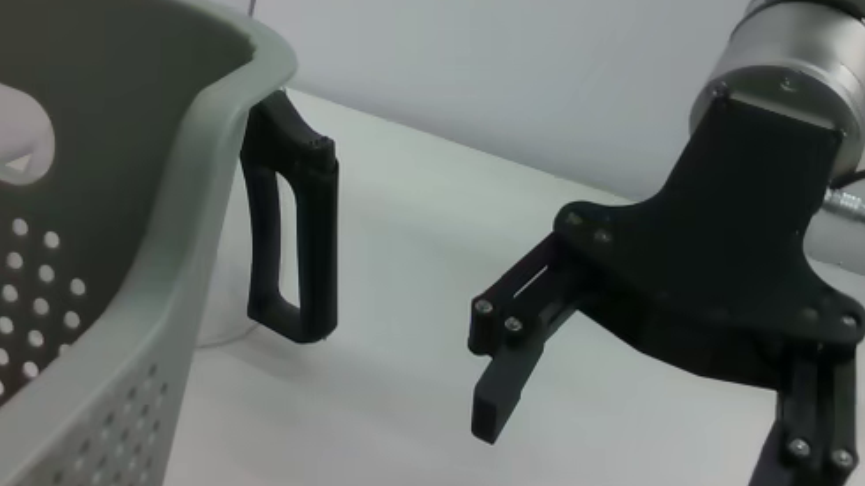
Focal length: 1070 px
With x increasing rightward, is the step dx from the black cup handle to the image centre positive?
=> Yes
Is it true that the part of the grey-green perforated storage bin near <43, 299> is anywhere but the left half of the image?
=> No
